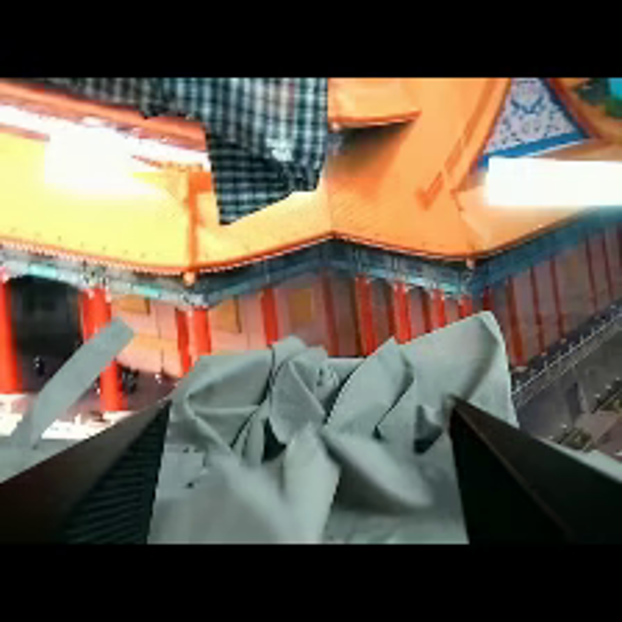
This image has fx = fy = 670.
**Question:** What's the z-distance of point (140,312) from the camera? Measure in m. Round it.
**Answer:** The camera is 0.49m from point (140,312).

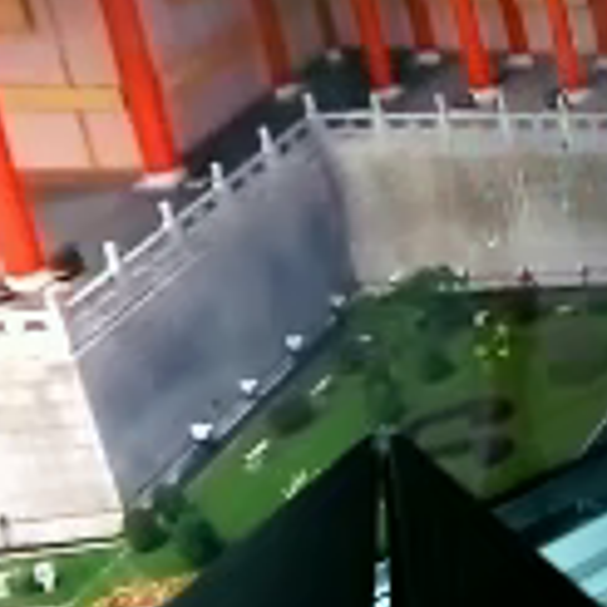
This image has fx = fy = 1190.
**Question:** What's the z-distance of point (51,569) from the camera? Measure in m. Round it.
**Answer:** The camera is 0.39m from point (51,569).

